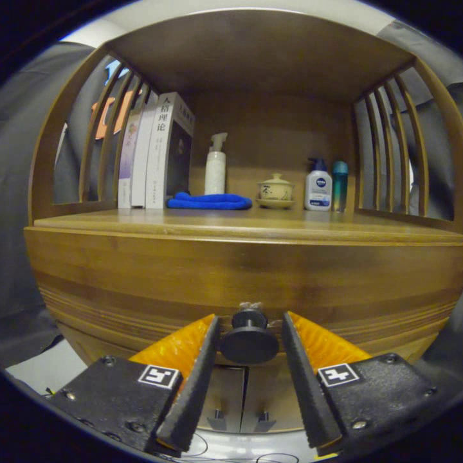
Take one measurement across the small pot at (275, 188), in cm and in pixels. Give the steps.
True size ≈ 7.0 cm
Opposite edges: (259, 186), (293, 186)
Size in pixels = 293 - 259 = 34 px
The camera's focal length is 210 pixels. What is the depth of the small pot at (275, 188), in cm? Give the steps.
Distance = focal length × true size / size in pixels = 210 × 7.0 / 34 = 43.2 cm
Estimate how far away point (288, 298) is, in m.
0.154
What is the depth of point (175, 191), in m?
0.388
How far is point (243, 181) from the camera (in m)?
0.472
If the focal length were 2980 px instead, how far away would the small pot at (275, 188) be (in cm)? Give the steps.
Distance = focal length × true size / size in pixels = 2980 × 7.0 / 34 = 613.5 cm
